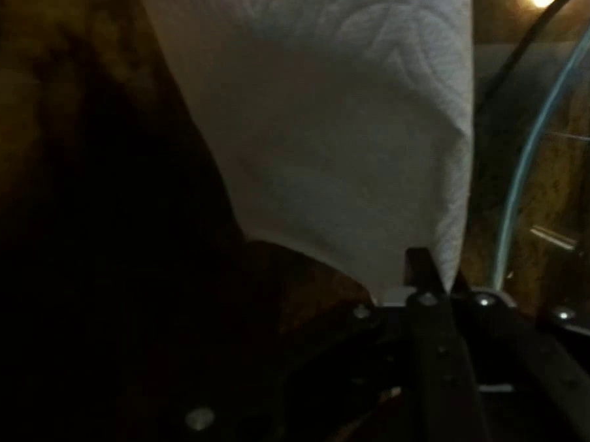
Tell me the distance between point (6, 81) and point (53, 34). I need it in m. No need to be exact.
roughly 0.03 metres
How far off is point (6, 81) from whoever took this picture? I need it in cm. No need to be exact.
Looks like 22 centimetres.
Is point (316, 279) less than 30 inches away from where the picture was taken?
Yes.
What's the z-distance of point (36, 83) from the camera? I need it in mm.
Approximately 221 millimetres.
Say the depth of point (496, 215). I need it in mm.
It's roughly 373 millimetres from the lens.
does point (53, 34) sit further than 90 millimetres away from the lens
Yes.
